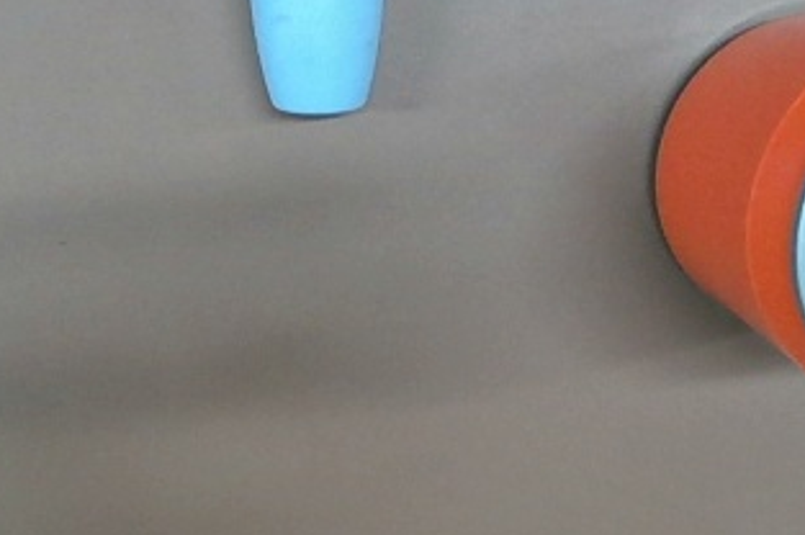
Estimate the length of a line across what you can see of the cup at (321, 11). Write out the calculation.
Real size ≈ 6.8 cm
Opposite edges: (253, 11), (381, 11)
Size in the image = 381 − 253 = 128 px
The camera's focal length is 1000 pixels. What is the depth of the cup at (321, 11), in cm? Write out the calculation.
Depth = focal length × real size / size in the image = 1000 × 6.8 / 128 = 53.1 cm
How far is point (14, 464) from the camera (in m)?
0.647
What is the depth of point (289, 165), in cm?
59.6
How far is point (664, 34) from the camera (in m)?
0.571
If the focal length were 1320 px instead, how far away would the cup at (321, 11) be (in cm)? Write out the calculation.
Depth = focal length × real size / size in the image = 1320 × 6.8 / 128 = 70.1 cm
